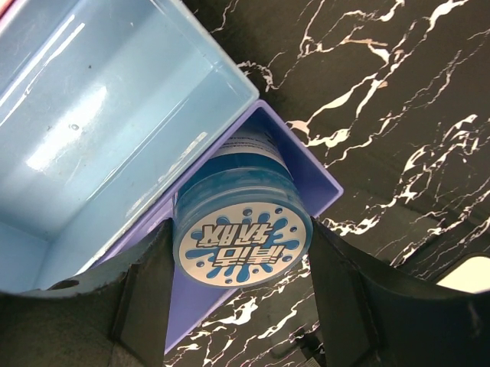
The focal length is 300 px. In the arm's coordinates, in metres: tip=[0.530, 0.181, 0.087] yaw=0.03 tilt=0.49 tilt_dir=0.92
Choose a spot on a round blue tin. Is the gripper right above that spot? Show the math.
Round blue tin: pixel (243, 228)
Where the gripper would land: (244, 225)
Gap right in the image: about -0.008 m
Gap up in the image: about 0.015 m
Image right, in the arm's axes = (cos(yaw), sin(yaw)) = (cos(0.03), sin(0.03)) = (1.000, 0.030)
Image up, in the arm's axes = (-sin(yaw), cos(yaw)) = (-0.030, 1.000)
Move = gap right * image right + gap up * image up = -0.008 * (1.000, 0.030) + 0.015 * (-0.030, 1.000) = (-0.008, 0.015) m
Goal = tip + move = (0.530, 0.181) + (-0.008, 0.015) = (0.522, 0.196) m
Distance to move = sqrt((-0.008)^2 + 0.015^2) = 0.017 m
Lined up (within 0.02 m)? 0.017 < 0.02, so yes
